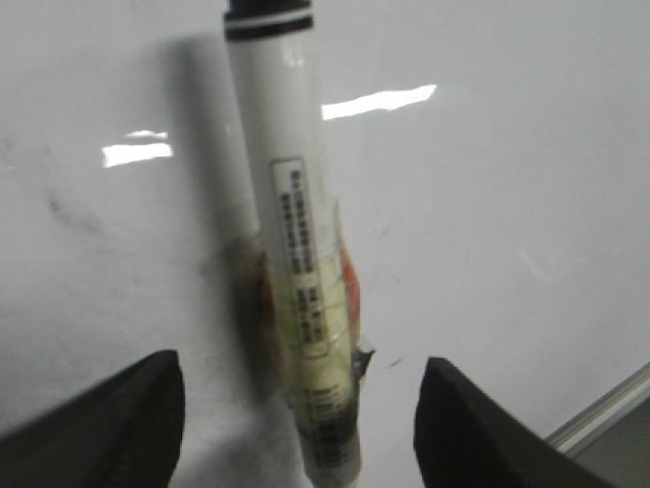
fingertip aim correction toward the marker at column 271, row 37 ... 0 centimetres to the left; 7 centimetres up
